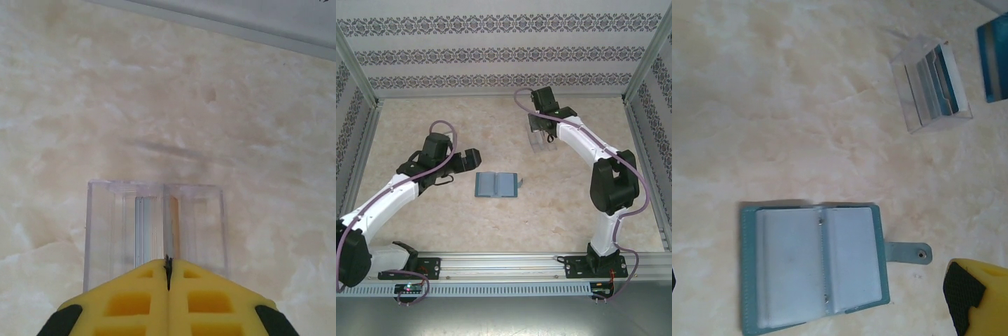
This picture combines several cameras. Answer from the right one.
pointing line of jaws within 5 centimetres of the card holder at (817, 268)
nope
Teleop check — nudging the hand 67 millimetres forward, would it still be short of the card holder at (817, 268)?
yep
